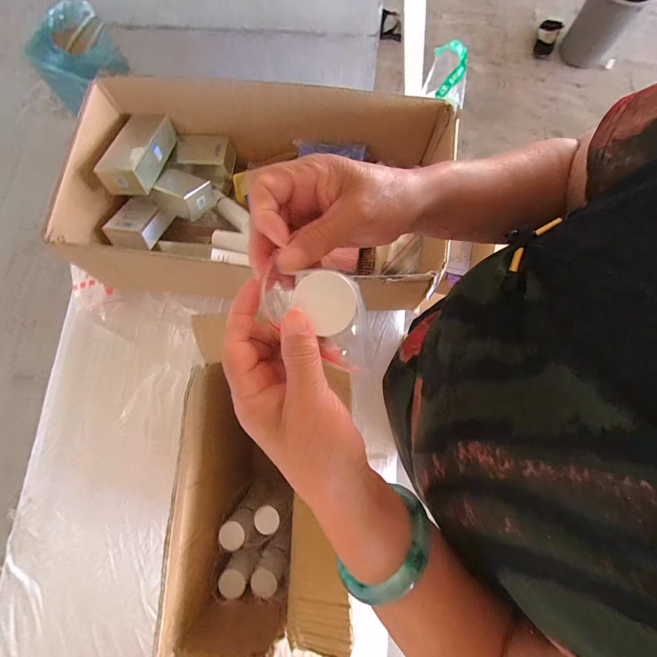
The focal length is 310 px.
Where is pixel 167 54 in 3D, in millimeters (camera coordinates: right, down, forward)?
(-379, -647, 737)

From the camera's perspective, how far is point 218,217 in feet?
2.479

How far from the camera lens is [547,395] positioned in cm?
18.0

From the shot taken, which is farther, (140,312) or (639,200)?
(140,312)

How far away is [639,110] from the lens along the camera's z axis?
0.667 ft

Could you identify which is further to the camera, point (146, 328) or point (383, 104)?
point (146, 328)

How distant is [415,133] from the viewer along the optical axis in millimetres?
624

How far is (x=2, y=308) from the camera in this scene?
145.6 centimetres

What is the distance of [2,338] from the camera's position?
1431 millimetres

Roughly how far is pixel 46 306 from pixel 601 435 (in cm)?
203.8

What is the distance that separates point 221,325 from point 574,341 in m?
0.344

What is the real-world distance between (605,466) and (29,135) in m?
2.746

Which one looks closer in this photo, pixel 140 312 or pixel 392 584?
pixel 392 584

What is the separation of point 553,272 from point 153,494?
2.529 feet

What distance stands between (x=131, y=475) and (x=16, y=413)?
119.5 cm

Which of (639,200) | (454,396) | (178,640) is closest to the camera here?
(639,200)

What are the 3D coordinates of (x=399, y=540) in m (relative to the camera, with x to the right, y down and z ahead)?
(0.045, 0.134, 0.198)

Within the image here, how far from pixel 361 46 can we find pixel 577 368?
0.818 metres

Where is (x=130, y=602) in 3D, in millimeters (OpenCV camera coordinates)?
(-398, 552, 629)

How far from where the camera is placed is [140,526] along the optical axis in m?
0.647

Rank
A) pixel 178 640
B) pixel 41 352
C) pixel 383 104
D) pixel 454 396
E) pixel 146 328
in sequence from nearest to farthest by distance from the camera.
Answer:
pixel 454 396
pixel 178 640
pixel 383 104
pixel 146 328
pixel 41 352

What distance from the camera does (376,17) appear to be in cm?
63.5

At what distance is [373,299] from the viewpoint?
1.899 feet
